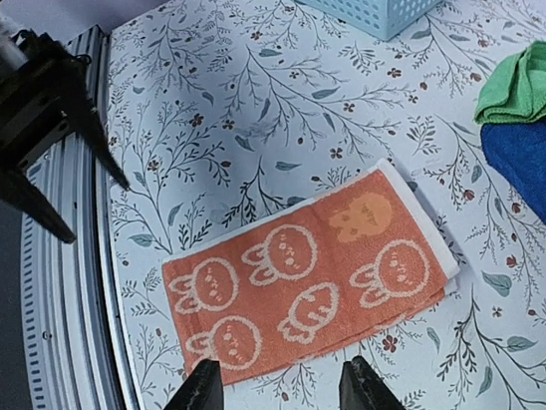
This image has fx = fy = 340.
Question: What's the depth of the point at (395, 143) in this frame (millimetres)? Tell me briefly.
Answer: The depth at the point at (395, 143) is 332 mm.

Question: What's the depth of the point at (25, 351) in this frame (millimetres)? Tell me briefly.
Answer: The depth at the point at (25, 351) is 324 mm.

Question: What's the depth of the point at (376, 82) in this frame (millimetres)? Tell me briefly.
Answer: The depth at the point at (376, 82) is 370 mm.

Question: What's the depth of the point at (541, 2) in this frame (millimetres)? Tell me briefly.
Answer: The depth at the point at (541, 2) is 366 mm.

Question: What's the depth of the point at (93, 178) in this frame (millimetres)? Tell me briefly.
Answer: The depth at the point at (93, 178) is 415 mm.

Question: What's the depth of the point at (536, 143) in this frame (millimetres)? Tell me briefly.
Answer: The depth at the point at (536, 143) is 233 mm.

